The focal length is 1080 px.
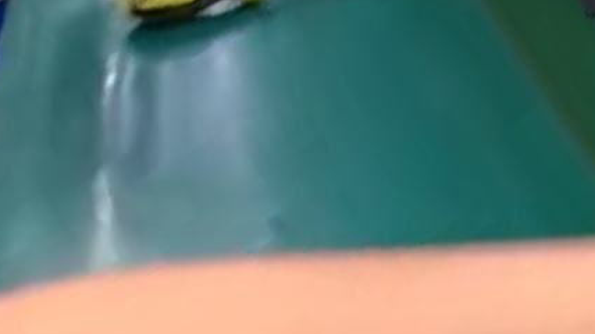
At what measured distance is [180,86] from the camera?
82.5 cm

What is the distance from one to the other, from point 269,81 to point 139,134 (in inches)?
4.35

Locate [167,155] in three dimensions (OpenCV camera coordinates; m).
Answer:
(-0.106, -0.010, 0.878)

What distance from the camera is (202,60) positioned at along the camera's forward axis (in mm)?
819

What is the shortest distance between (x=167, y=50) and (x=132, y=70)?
0.029m

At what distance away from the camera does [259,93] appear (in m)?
0.865

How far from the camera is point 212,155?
0.900 m

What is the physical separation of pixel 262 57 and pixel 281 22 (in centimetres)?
4.1

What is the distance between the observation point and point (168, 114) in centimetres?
84.3

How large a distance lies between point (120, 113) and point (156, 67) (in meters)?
0.053

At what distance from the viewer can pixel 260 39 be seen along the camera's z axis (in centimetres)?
81.5

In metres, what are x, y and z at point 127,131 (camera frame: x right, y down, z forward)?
(-0.134, -0.028, 0.849)

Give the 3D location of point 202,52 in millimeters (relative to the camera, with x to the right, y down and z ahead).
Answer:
(-72, -87, 810)

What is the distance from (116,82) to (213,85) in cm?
8.3

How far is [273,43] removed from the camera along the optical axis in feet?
2.689

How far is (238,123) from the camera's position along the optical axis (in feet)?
2.913

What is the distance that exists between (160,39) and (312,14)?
4.52 inches

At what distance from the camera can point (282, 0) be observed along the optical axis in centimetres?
78.1
